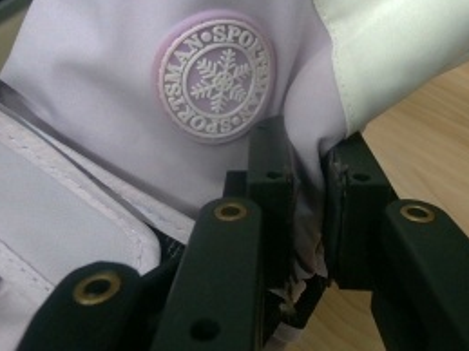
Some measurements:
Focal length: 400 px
the round snowflake badge at (214, 80), width
Answer:
Roughly 2.6 centimeters
Along the viewing direction, how far away is the glove at (104, 33)?
Answer:
Roughly 8.7 centimeters
